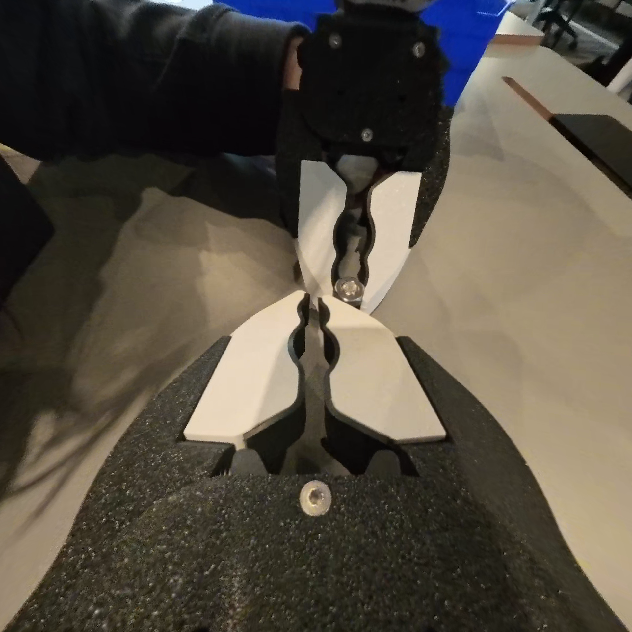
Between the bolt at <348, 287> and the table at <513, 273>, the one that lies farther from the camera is the table.
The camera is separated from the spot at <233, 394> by 7.3 centimetres.
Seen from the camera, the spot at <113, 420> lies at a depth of 14.2 centimetres.
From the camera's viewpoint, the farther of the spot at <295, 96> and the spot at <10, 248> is the spot at <10, 248>.
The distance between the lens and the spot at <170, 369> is 15.8 centimetres.
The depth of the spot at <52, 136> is 21.7 centimetres.
